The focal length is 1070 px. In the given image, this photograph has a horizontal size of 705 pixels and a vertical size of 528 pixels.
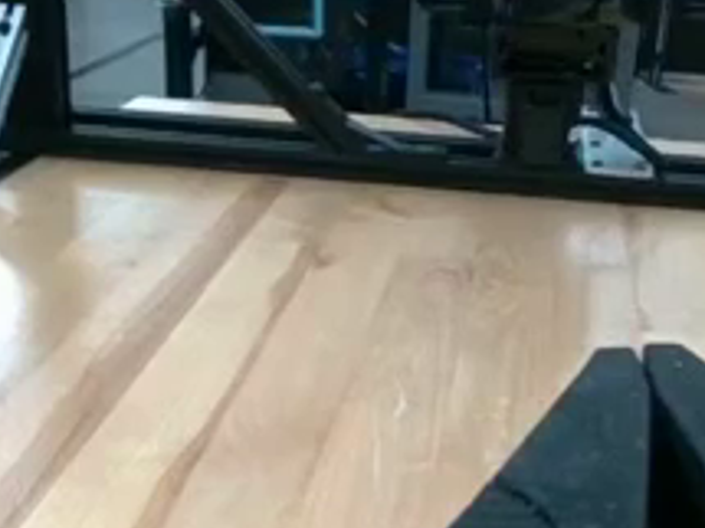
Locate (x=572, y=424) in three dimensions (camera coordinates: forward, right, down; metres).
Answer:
(0.085, 0.018, 0.013)

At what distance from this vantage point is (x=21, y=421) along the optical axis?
45.5 cm

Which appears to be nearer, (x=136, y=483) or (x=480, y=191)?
(x=136, y=483)

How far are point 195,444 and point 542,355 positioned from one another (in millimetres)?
169

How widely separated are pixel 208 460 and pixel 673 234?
0.358 m

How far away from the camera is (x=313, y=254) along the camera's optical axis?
62.2cm

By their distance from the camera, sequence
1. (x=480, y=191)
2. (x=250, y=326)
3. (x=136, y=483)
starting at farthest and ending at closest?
(x=480, y=191), (x=250, y=326), (x=136, y=483)

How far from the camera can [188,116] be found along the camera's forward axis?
82.1cm

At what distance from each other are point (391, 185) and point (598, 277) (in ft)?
0.618

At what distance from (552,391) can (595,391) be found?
1.287 feet

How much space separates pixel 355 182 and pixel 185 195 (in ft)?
0.373

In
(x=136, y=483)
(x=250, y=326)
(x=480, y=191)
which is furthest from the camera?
(x=480, y=191)

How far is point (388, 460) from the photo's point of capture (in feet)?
1.400

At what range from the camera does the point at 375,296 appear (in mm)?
566

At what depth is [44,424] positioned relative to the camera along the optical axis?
1.482ft

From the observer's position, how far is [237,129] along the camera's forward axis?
791 mm

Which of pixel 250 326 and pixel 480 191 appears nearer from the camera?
pixel 250 326

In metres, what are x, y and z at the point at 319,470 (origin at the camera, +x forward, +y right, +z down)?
(0.420, -0.011, 0.079)

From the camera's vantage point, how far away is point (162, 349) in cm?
51.2

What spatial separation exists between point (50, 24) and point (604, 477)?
0.735m

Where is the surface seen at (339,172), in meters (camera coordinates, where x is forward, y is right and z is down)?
(0.741, -0.007, -0.064)

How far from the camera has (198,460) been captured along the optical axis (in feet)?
1.406
